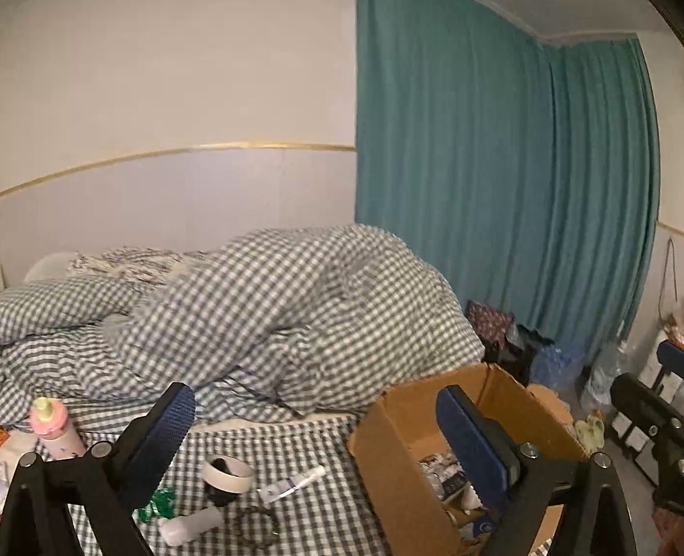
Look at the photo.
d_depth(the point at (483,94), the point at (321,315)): 89 cm.
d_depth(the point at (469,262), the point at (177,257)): 107 cm.
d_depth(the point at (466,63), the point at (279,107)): 22 cm.
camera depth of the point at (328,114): 123 cm.
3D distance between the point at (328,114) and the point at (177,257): 91 cm.
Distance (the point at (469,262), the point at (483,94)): 111 cm.
